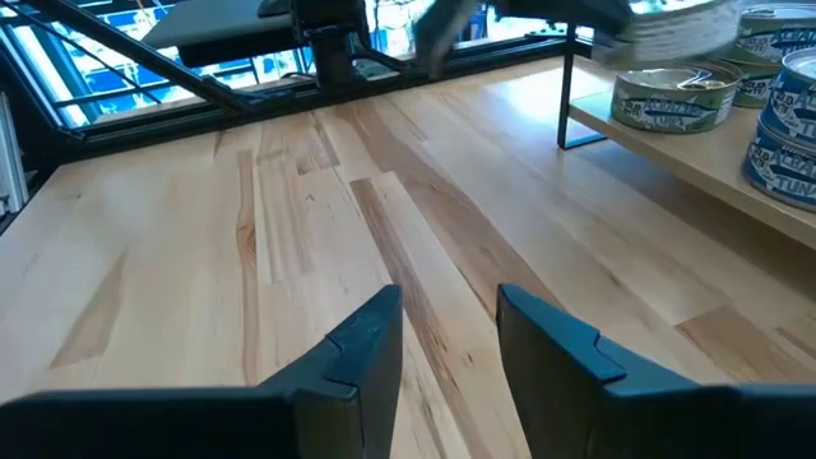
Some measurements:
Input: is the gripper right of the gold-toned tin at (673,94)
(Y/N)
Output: N
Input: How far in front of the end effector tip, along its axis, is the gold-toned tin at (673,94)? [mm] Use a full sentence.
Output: The gripper's remaining advance to be level with the gold-toned tin at (673,94) is 213 millimetres.
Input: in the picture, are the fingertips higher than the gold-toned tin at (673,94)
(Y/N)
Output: N.
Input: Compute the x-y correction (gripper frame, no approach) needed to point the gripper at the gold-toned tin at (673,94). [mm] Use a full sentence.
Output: Aligning the claw with the gold-toned tin at (673,94) in gripper coordinates takes 171 millimetres right and 43 millimetres up.
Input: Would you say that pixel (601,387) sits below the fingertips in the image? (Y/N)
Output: Y.
